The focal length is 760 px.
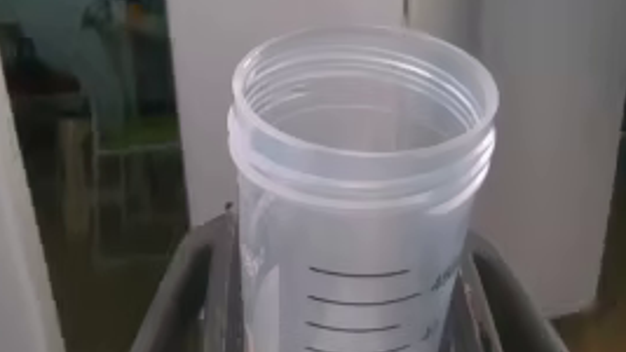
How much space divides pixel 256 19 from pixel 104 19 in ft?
7.684

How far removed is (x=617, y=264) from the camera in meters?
2.367

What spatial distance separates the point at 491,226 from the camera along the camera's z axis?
6.086ft

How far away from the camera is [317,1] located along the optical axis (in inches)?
49.13

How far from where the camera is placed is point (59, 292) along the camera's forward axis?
7.701 ft

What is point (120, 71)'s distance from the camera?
325.3cm

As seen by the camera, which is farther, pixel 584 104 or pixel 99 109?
pixel 99 109

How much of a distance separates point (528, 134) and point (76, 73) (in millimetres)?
2311

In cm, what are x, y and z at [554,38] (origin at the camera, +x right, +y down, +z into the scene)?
(52.2, -29.2, 173.6)

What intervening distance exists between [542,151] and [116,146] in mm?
1491

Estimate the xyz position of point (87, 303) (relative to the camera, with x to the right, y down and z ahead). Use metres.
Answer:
(-0.693, 0.391, 2.279)

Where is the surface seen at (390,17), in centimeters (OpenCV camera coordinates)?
(12.3, -25.2, 129.0)

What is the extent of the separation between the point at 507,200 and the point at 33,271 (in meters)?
1.251

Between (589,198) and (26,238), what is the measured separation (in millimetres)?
1439

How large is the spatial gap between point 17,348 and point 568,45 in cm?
134.9

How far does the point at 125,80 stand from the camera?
10.546 feet

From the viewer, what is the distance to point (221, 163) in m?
1.292

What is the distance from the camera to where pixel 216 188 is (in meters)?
1.304

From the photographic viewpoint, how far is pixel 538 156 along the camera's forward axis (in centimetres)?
182.4
